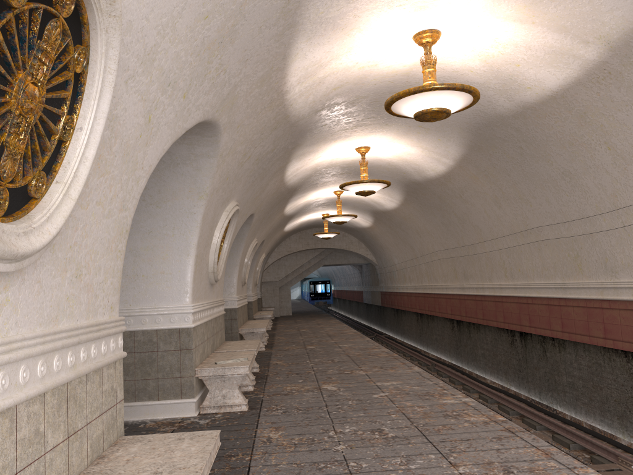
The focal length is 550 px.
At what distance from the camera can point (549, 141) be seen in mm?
7531

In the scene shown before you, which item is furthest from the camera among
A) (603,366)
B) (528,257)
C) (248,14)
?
(528,257)

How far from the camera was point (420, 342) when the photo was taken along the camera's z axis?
1896cm

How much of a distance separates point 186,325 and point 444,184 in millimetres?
7254

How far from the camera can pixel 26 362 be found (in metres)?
2.20

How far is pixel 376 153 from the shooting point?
1116 centimetres

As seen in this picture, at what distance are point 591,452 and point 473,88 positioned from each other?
16.9 feet

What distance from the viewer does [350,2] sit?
4.77 meters

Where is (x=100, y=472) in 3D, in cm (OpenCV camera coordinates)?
(-106, 115, 270)

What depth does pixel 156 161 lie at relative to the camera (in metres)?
3.76

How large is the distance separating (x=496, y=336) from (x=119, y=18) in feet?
37.5

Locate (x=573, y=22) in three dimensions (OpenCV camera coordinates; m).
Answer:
(2.48, -2.07, 5.27)

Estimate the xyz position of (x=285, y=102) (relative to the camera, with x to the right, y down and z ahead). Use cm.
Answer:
(-35, -156, 632)

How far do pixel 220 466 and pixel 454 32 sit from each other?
485 centimetres

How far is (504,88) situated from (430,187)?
542 cm

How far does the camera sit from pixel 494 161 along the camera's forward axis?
9147 mm

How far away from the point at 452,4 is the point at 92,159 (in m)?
4.14

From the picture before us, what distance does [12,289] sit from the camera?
2092mm

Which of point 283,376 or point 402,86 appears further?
point 283,376

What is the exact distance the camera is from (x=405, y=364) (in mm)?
9065

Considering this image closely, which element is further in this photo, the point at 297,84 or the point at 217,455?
the point at 297,84

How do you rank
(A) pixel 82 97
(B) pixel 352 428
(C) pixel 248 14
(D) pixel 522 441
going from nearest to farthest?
(A) pixel 82 97
(C) pixel 248 14
(D) pixel 522 441
(B) pixel 352 428

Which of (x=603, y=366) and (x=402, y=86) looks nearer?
(x=402, y=86)
